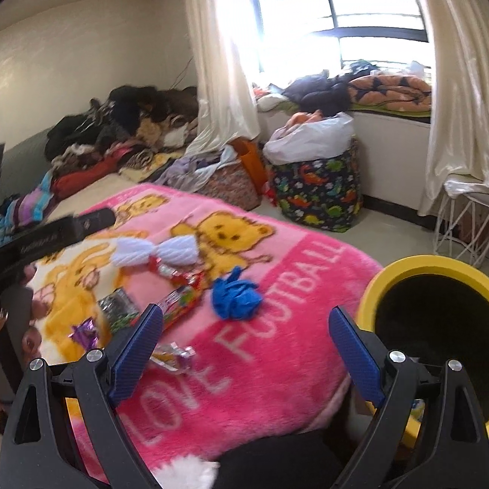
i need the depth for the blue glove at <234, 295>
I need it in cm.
about 26.5cm

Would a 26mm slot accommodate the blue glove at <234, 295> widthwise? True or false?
false

